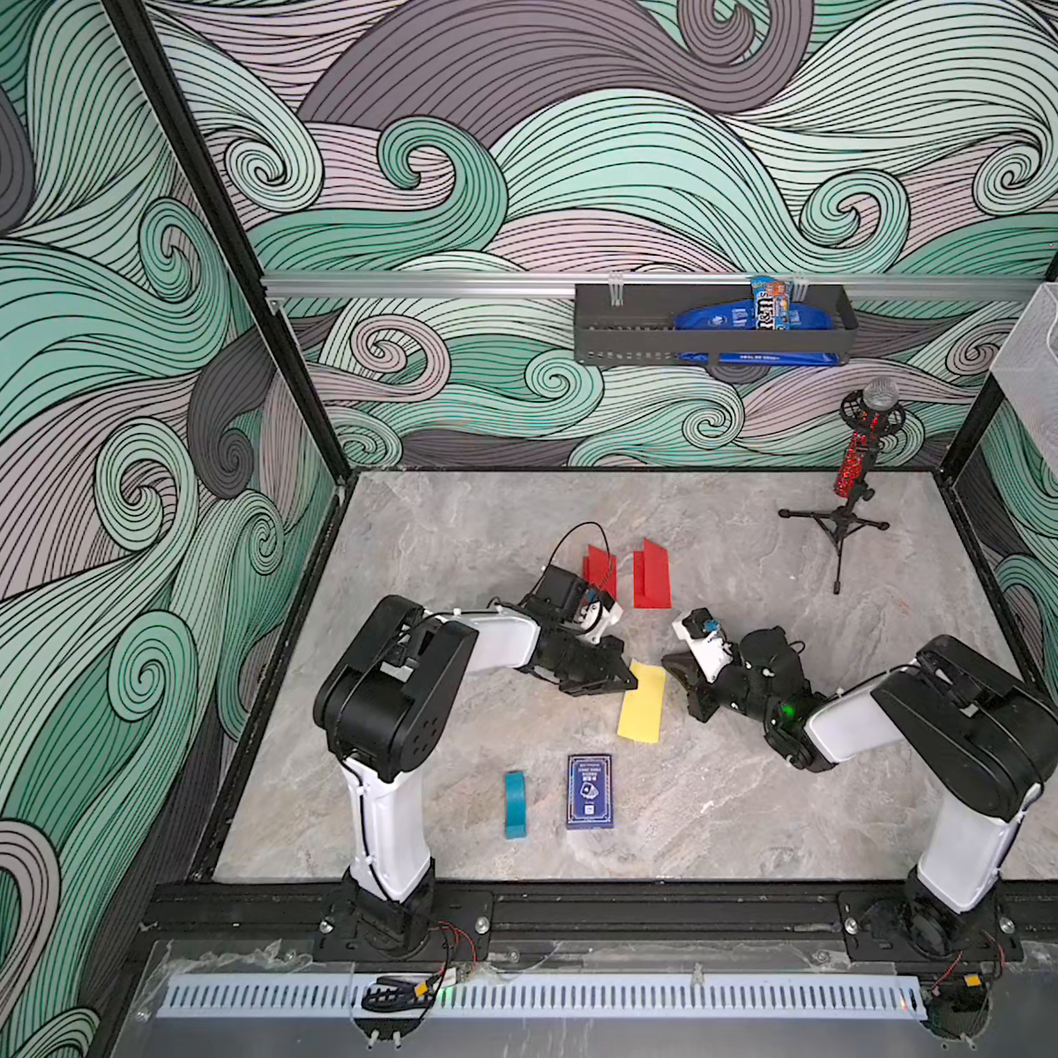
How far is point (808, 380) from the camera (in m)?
1.132
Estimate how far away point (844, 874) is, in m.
0.792
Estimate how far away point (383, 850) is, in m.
0.589
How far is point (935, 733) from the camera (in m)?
0.501
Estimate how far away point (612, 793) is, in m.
0.840
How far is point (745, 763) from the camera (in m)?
0.878
